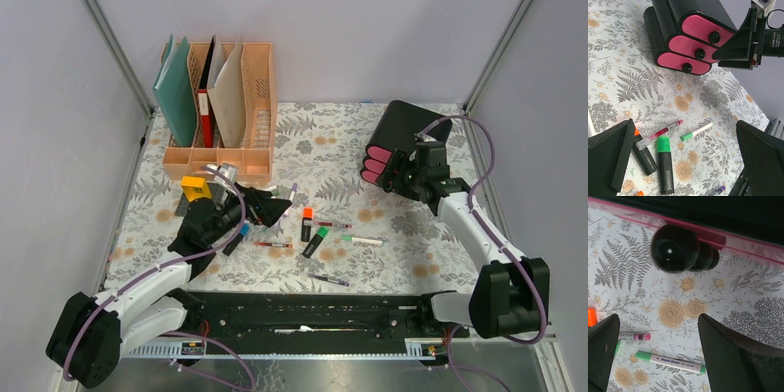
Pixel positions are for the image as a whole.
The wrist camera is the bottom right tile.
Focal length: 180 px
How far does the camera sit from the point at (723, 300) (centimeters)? 26 centimeters.
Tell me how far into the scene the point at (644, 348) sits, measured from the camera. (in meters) 0.31 meters.
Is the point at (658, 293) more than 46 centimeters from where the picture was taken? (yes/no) No.
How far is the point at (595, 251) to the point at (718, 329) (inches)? 12 inches.
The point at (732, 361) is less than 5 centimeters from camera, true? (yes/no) No.
